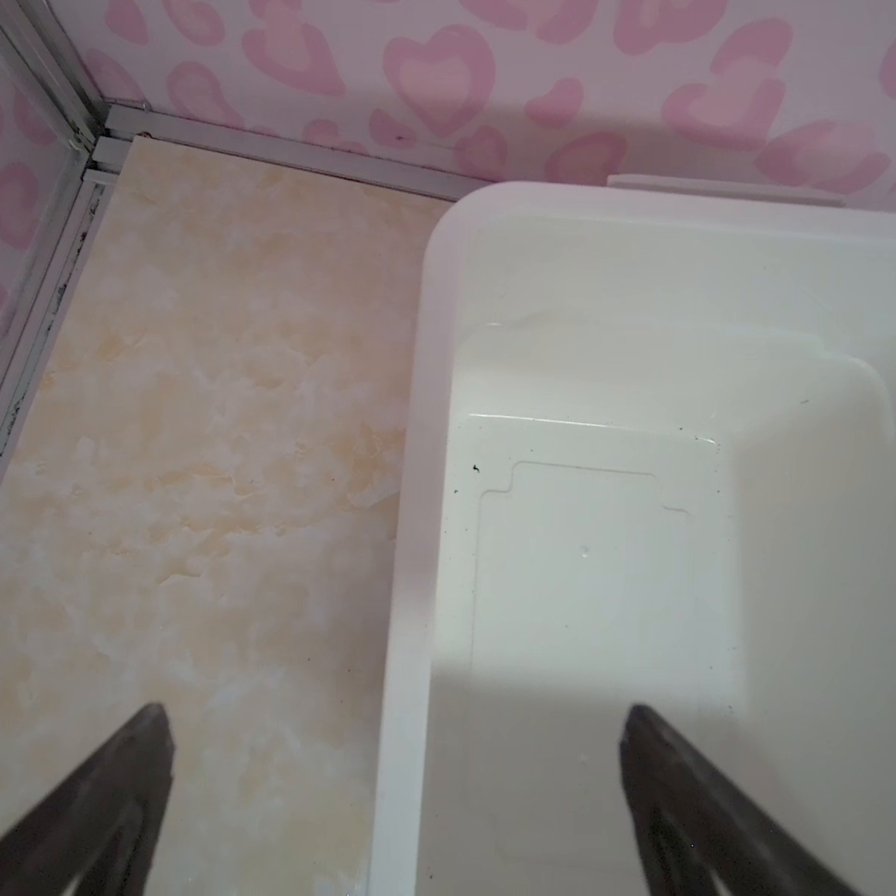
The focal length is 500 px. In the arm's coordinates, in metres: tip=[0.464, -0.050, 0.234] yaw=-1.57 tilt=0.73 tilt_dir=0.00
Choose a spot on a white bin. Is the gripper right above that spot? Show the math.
White bin: pixel (412, 464)
Where the gripper would land: (386, 685)
Error right in the image ≈ 0.008 m
Error up in the image ≈ 0.060 m
Image right, in the arm's axes = (cos(yaw), sin(yaw)) = (cos(-1.57), sin(-1.57)) = (0.001, -1.000)
Image up, in the arm's axes = (-sin(yaw), cos(yaw)) = (1.000, 0.001)
Move = error right × image right + error up × image up = 0.008 × (0.001, -1.000) + 0.060 × (1.000, 0.001) = (0.060, -0.008) m
Goal = tip + move = (0.464, -0.050) + (0.060, -0.008) = (0.524, -0.058) m
Length of the move = √(0.060² + (-0.008)²) = 0.061 m
Lined up (within 0.02 m)? 0.061 ≥ 0.02, so no
